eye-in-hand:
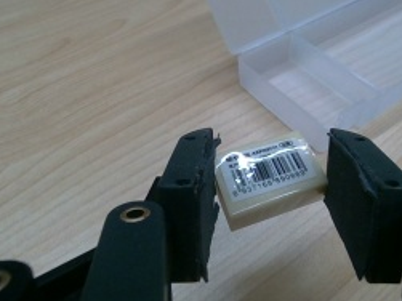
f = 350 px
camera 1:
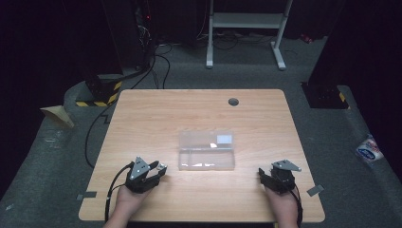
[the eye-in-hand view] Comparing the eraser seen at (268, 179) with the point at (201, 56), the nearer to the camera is the eraser seen at (268, 179).
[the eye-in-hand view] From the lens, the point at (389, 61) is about 0.21 m away.
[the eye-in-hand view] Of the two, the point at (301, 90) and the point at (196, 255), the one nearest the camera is the point at (196, 255).
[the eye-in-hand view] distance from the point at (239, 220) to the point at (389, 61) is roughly 0.18 m
